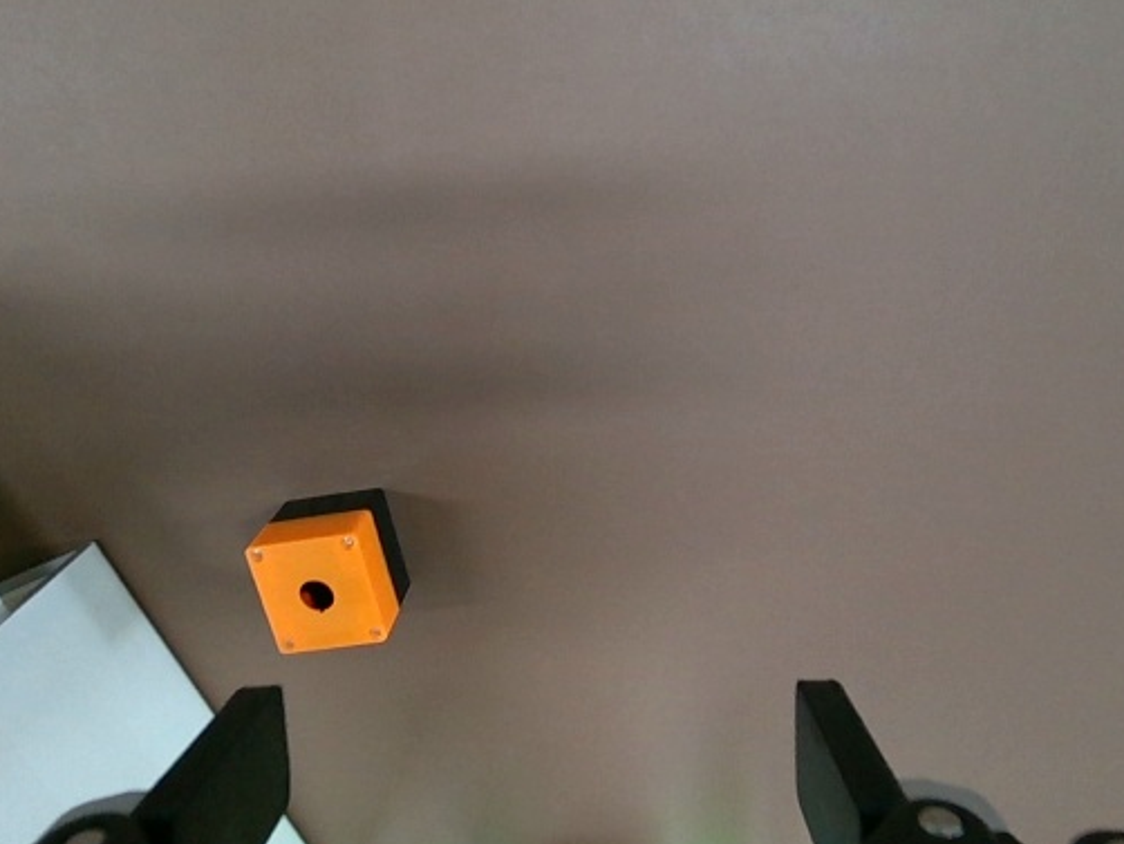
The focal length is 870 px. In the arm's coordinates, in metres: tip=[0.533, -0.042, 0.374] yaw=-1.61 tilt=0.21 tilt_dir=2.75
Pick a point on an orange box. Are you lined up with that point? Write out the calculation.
Orange box: pixel (328, 560)
Going straight down, the gripper lands at: (619, 283)
Offset right in the image ≈ -0.176 m
Offset up in the image ≈ -0.158 m
Image right, in the arm's axes = (cos(yaw), sin(yaw)) = (cos(-1.61), sin(-1.61)) = (-0.039, -0.999)
Image up, in the arm's axes = (-sin(yaw), cos(yaw)) = (0.999, -0.039)
Move = offset right * image right + offset up * image up = -0.176 * (-0.039, -0.999) + (-0.158) * (0.999, -0.039) = (-0.151, 0.182) m
New position = tip + move = (0.533, -0.042) + (-0.151, 0.182) = (0.382, 0.140) m
Length of the move = sqrt((-0.151)^2 + 0.182^2) = 0.236 m
Lined up (within 0.02 m)? 0.236 >= 0.02, so no
